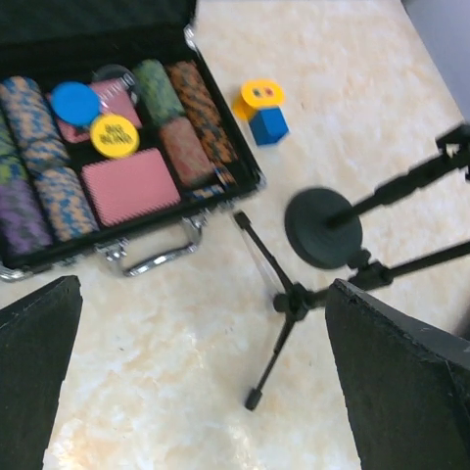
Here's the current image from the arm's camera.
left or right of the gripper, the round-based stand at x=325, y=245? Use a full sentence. The round-based stand at x=325, y=245 lies to the gripper's right.
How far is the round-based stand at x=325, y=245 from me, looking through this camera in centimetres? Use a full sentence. From the lens, the round-based stand at x=325, y=245 is about 52.0 cm away.
